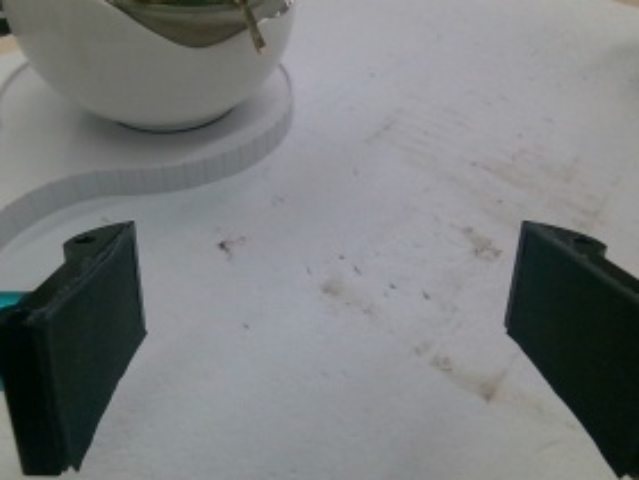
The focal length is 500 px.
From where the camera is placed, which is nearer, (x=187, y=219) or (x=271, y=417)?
(x=271, y=417)

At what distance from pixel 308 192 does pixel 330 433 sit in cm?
12.2

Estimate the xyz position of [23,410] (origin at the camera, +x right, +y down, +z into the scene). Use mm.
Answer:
(-43, 25, 68)

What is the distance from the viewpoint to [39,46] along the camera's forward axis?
200 millimetres

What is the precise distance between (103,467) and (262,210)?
0.128 meters

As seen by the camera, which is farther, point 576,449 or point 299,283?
point 299,283

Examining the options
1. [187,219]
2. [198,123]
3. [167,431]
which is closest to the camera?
[167,431]

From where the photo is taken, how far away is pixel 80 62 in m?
0.198

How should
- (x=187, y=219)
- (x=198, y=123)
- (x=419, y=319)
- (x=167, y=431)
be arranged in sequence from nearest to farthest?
(x=167, y=431)
(x=419, y=319)
(x=187, y=219)
(x=198, y=123)

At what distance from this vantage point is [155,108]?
219 millimetres

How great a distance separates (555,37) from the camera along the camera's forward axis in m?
0.420

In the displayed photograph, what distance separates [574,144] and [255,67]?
19.5cm

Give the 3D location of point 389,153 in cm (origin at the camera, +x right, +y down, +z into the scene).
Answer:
(3.8, -4.8, 27.7)

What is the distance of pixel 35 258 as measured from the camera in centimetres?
19.8

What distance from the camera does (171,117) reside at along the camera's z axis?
22.8 cm

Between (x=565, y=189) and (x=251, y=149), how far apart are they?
165mm

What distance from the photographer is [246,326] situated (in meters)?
0.186

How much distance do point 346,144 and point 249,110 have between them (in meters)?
0.058

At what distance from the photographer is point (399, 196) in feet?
0.822

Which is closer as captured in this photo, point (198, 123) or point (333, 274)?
point (333, 274)

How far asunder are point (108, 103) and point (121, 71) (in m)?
0.023

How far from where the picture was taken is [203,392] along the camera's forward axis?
165 mm

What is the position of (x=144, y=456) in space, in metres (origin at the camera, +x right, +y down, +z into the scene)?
(-0.054, 0.067, 0.148)
